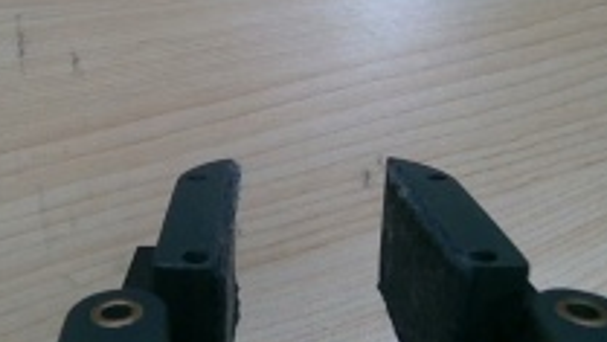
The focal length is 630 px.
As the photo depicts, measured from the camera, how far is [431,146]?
0.783ft

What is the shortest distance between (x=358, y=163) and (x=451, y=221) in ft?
0.47

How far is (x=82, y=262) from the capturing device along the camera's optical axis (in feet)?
0.63

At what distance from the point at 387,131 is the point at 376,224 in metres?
0.04

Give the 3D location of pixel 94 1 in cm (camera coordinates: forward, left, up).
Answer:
(27.7, 9.5, 7.7)

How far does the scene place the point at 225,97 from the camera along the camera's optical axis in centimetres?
24.5

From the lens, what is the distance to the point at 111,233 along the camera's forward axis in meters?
0.20

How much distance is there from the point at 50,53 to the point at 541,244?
200 mm

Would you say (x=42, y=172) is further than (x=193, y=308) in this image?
Yes

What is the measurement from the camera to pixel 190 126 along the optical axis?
23.3 cm

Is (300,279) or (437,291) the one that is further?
(300,279)

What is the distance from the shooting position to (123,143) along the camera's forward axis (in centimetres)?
22.5

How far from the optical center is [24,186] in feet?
0.68

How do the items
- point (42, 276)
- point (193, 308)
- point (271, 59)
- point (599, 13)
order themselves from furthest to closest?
point (599, 13) > point (271, 59) > point (42, 276) > point (193, 308)

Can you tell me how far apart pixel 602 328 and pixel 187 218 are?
0.05m

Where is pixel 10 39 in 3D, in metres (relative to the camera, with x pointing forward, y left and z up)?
(0.256, 0.124, 0.056)

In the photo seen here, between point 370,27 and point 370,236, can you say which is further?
point 370,27

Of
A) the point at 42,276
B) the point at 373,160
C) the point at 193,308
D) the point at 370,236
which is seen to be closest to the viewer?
the point at 193,308

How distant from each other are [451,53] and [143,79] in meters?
0.13

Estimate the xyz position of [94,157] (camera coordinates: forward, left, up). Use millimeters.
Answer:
(219, 75, 5)

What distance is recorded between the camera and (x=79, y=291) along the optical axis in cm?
18.5

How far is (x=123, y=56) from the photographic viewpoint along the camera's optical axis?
25.5 centimetres

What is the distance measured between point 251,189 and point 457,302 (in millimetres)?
144
